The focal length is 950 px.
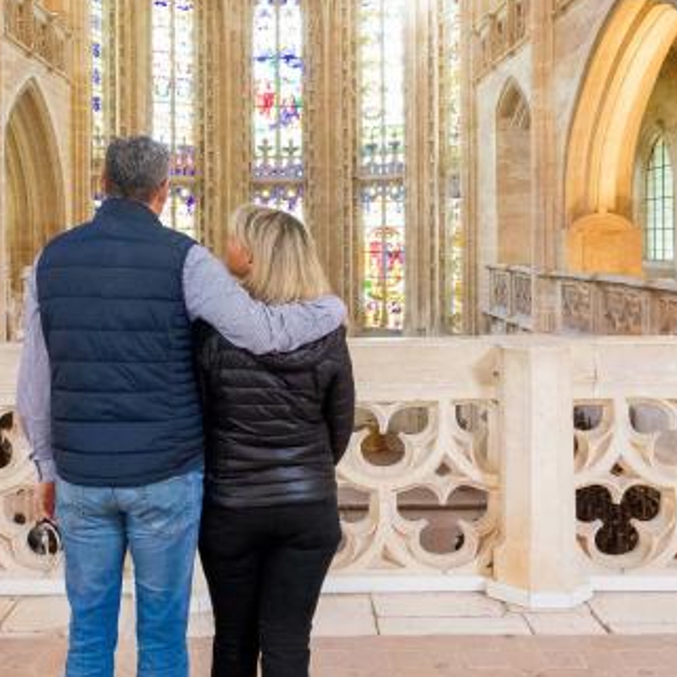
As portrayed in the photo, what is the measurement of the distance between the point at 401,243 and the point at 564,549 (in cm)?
2350

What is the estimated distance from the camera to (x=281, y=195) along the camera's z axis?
27.6 m

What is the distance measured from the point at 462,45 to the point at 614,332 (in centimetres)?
1098

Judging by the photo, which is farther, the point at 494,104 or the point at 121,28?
the point at 121,28

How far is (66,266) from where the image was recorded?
218 cm

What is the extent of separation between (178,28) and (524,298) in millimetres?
15024

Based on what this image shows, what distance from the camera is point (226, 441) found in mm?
2314

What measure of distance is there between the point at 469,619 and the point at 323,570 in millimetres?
1455

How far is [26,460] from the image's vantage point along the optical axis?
3.85m

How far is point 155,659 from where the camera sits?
2.31 metres

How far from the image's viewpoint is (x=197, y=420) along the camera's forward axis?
2286 mm

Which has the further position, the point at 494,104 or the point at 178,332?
the point at 494,104

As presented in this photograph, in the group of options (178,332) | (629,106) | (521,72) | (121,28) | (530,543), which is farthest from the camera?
(121,28)

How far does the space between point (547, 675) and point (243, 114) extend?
24.9m

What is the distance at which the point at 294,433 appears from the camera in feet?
7.64

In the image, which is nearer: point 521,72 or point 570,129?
point 570,129

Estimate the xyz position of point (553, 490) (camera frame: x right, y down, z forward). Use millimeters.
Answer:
(814, 567, 3857)

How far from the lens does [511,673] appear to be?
130 inches

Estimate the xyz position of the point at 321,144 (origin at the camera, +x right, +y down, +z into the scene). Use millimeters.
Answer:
(-485, -5617, 26975)

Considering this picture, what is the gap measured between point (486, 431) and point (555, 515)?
18.2 inches

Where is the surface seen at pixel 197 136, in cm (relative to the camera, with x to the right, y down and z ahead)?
(-410, -588, 2677)

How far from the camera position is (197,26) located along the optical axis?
26490mm

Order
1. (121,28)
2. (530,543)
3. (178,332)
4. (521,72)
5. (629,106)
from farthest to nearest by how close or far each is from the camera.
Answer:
(121,28), (521,72), (629,106), (530,543), (178,332)
